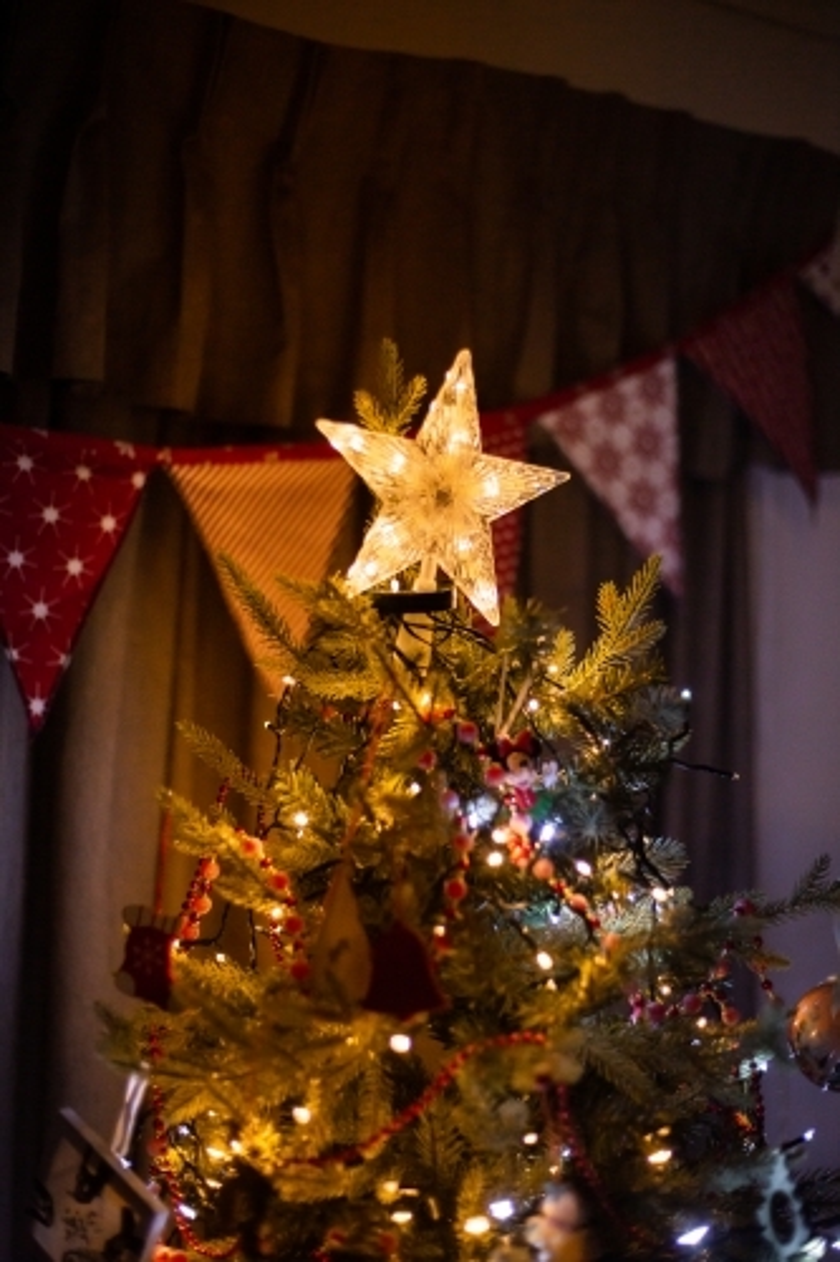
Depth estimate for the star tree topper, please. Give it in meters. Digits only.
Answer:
1.48
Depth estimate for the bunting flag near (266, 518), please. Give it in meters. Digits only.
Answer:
1.74
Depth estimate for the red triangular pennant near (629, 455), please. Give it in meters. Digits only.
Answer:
1.87
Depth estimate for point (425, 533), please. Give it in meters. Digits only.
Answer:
1.48
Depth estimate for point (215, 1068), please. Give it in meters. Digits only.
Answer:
1.36
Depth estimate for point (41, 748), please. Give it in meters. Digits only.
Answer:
1.77
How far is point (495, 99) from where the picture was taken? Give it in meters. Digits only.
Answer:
1.90
